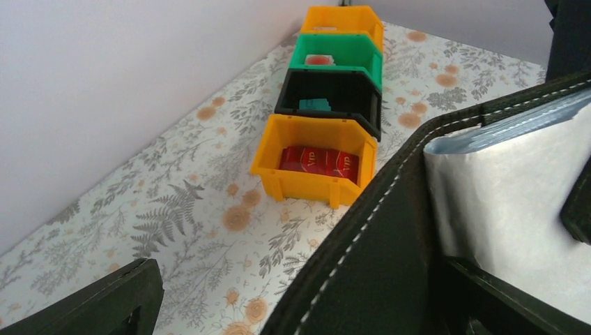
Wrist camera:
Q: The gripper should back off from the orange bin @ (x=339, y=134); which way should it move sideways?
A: left
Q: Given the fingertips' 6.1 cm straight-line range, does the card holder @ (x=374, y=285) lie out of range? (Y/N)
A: N
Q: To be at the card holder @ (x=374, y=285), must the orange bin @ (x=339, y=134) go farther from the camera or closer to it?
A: closer
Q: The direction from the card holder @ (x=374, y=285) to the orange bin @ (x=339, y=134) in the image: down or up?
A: up
